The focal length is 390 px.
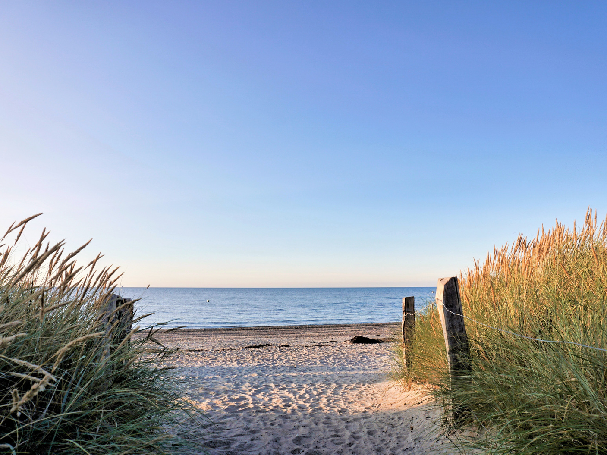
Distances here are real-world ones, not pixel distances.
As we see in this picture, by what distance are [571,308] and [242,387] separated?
5.36 metres

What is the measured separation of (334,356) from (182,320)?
2135cm

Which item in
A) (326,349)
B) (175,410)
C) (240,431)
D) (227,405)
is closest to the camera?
(175,410)

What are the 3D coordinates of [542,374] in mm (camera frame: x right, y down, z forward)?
(1596, 982, 2506)

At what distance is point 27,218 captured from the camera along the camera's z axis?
250 centimetres

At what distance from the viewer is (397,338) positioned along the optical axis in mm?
6867

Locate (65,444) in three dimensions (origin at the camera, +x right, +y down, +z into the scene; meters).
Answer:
(-1.30, 1.19, 2.18)

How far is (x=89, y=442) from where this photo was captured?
7.12 feet

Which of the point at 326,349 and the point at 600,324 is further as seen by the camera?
the point at 326,349

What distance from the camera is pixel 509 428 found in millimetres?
2452

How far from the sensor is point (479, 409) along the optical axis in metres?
3.21

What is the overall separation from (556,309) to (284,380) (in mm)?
5627

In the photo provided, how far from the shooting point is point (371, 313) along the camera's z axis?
1608 inches

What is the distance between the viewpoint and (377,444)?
4026 mm

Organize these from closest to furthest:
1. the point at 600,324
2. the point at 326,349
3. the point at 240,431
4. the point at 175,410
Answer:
the point at 600,324, the point at 175,410, the point at 240,431, the point at 326,349

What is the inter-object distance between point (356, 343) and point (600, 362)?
1204 centimetres

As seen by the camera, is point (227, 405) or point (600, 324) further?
point (227, 405)

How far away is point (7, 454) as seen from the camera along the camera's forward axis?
207 cm

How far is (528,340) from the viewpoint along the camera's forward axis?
3.12 metres

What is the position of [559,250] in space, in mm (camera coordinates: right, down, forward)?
(3155, 291, 4623)

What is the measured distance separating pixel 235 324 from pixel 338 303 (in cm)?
3271

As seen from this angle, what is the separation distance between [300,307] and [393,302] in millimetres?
21685
